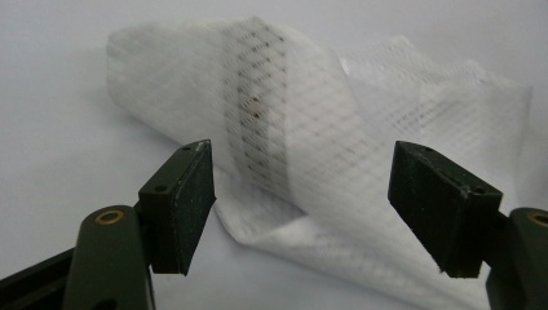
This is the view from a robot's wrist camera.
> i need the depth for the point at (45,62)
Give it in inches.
5.8 in.
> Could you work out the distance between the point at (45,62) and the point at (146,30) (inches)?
2.1 in.
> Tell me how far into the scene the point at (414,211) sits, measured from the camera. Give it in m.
0.094 m.
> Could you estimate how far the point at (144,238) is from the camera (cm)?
6.5 cm.
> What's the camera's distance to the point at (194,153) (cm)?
8.9 cm.
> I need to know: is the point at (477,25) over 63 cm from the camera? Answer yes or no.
No.
